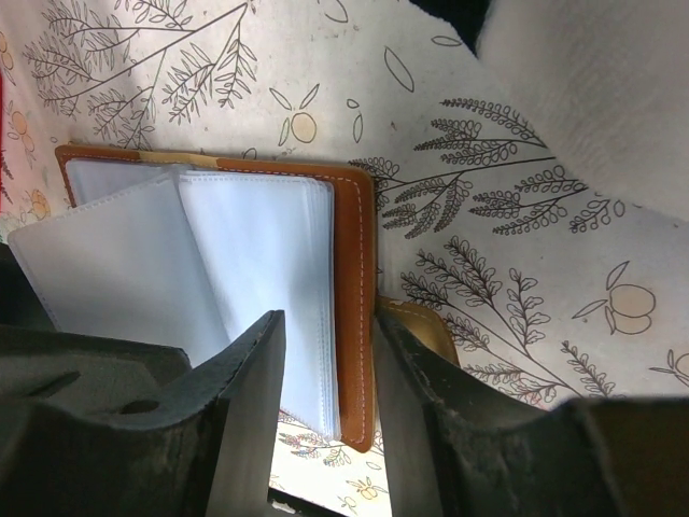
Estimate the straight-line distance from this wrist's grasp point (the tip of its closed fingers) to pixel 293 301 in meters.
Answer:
0.015

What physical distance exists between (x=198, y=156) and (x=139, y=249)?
39mm

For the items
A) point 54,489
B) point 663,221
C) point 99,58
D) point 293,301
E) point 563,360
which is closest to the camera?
point 54,489

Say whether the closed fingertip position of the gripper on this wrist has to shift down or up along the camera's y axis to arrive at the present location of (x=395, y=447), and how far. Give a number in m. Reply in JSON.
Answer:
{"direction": "down", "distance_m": 0.019}

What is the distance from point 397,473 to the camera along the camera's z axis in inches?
3.72

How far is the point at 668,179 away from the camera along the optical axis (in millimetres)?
75

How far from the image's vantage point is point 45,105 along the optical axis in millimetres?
207

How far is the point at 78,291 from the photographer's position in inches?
6.18

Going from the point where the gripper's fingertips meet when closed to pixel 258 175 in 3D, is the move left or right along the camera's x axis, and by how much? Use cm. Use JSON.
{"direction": "left", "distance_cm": 2.2}

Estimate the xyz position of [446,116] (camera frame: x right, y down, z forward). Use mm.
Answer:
(25, -36, 118)

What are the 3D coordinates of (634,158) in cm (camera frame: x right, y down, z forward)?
(4.5, -1.6, 7.4)

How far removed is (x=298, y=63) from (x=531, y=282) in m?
0.089

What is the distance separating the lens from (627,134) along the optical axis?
0.232ft

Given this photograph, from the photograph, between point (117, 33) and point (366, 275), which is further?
point (117, 33)

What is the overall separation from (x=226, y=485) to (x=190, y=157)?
0.127 metres

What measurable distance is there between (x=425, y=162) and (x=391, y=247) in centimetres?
2.8

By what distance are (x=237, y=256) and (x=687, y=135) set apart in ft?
0.430

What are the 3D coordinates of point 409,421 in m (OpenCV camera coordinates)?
(0.011, 0.028, 0.080)

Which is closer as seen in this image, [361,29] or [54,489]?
[54,489]

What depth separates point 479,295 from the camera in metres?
0.132

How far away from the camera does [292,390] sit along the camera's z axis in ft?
0.570

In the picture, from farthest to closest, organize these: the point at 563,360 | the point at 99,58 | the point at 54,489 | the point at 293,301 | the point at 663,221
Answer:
1. the point at 99,58
2. the point at 293,301
3. the point at 563,360
4. the point at 663,221
5. the point at 54,489

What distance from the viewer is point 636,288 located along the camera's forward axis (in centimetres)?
11.1

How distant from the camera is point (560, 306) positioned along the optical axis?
0.399ft

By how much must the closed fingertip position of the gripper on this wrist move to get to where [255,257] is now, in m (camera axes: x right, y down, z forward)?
(-0.025, -0.020, 0.011)

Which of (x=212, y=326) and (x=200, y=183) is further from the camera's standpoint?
(x=212, y=326)

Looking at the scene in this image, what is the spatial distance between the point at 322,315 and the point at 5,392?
9.6 centimetres
